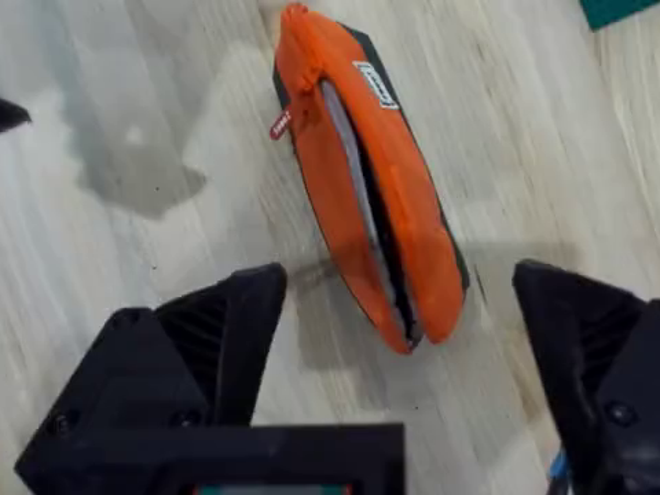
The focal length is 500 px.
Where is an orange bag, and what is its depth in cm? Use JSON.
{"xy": [398, 260], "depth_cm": 28.5}
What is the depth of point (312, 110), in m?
0.297
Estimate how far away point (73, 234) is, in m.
0.371
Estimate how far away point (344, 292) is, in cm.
37.5
